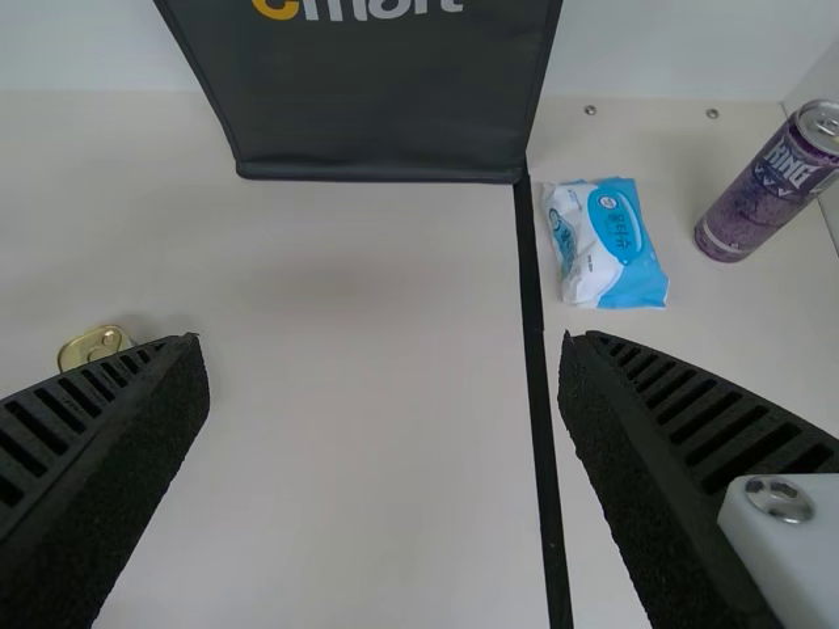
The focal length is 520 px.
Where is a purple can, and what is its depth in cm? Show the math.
Location: (767, 190)
Opposite edges: (751, 161), (804, 207)
Apparent span = √((804 - 751)² + (207 - 161)²) = 70 px
Physical span ≈ 5.6 cm
Distance from the camera = focal length · physical span / apparent span = 520 · 5.6 / 70 = 41.6 cm
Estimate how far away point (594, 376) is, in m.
0.096
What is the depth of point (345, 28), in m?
0.391
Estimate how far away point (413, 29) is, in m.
0.391
